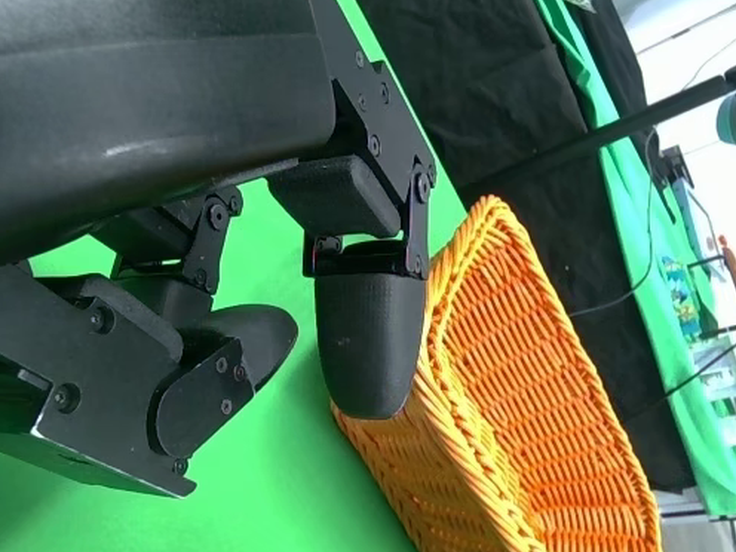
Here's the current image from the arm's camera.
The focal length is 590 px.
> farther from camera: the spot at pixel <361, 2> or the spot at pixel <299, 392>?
The spot at pixel <361, 2>
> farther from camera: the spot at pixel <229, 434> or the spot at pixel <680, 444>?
The spot at pixel <680, 444>
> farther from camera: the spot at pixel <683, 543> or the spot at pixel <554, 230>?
The spot at pixel <683, 543>
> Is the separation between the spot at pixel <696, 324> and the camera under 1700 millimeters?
Yes
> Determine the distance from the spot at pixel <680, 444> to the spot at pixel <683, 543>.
1027 millimeters
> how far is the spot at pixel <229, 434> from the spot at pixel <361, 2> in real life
673 millimeters
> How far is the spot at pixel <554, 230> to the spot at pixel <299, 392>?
615 millimeters
